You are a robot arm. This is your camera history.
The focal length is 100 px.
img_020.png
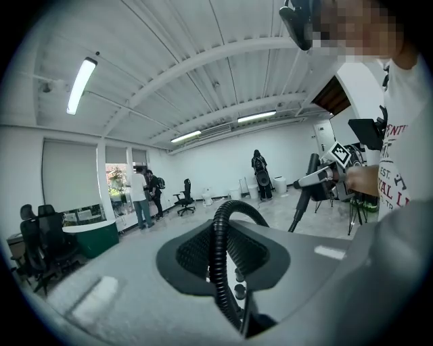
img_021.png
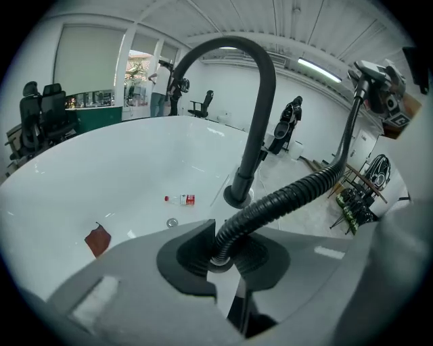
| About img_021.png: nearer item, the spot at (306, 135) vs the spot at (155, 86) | The spot at (155, 86) |
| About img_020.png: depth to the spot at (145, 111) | 189 cm |
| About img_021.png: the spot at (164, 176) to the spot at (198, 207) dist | 39 cm |
